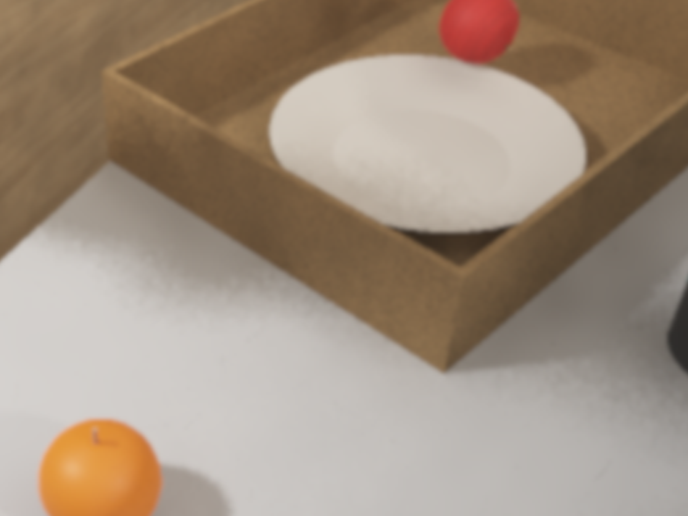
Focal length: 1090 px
Along the viewing direction, how far away is the spot at <575, 498>? 0.587m
The spot at <56, 506> and the spot at <623, 269>: which is further from the camera? the spot at <623, 269>
Tell me how far into the scene the plate @ <428, 140> sits, measured from the camera. 0.817m
How far off is the spot at <35, 440> from whoever took this picture? 0.581m
what is distance of the spot at <125, 130> to the camera 0.750m
what depth is the spot at <249, 27> at 0.830m
distance from camera to the spot at <504, 293>? 0.660m
